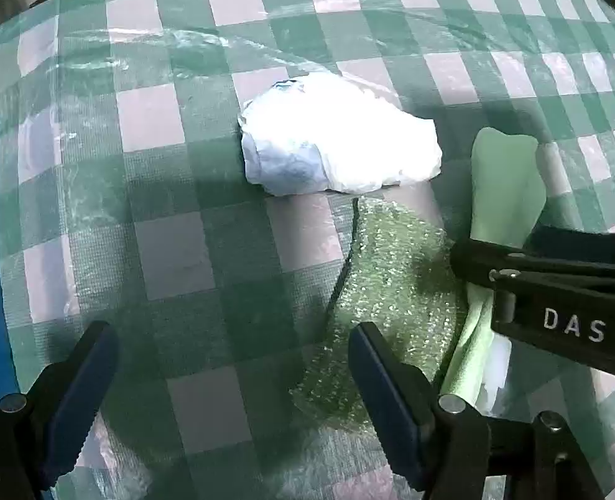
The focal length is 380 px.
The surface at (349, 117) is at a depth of 14.9 cm.
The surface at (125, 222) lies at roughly 15.2 cm from the camera.
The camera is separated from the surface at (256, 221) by 17.2 cm.
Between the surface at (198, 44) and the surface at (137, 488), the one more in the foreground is the surface at (137, 488).
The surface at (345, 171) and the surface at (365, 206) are 3.1 cm apart.
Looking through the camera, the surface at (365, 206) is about 18.1 cm away.
